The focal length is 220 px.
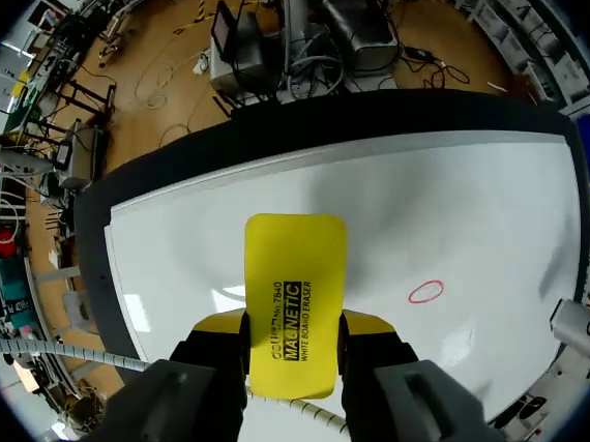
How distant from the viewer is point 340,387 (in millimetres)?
190

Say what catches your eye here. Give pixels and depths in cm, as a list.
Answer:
- flat yellow rectangular eraser (295, 287): 9.3 cm

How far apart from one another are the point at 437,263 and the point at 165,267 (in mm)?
290

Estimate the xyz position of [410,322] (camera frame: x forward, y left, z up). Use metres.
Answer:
(0.185, -0.119, -0.105)

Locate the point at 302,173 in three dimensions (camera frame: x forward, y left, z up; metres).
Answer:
(0.196, -0.007, 0.043)

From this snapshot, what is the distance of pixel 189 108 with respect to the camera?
1026 millimetres

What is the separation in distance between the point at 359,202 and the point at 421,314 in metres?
0.136

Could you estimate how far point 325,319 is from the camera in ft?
0.297

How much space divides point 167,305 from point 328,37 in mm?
1099

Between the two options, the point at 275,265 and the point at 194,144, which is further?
the point at 194,144

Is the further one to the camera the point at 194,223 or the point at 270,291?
the point at 194,223

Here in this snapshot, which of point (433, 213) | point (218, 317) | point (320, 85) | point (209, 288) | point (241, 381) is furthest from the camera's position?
point (320, 85)

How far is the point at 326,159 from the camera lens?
0.194 m

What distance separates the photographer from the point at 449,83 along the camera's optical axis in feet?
2.797

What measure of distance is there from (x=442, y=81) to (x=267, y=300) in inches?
56.72

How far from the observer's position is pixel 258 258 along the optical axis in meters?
0.094

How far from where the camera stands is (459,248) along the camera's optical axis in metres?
0.180

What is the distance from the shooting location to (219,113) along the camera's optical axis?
1.004 meters
